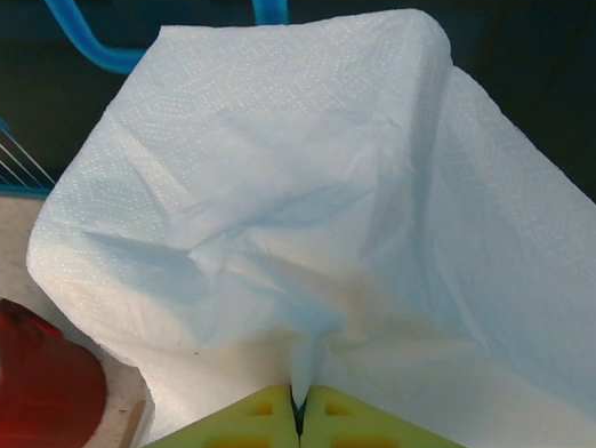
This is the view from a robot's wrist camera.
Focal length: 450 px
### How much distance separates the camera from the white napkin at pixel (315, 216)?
About 10.0 cm.

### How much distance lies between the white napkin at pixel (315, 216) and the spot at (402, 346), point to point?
About 3.7 cm.

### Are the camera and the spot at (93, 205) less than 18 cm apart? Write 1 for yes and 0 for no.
1

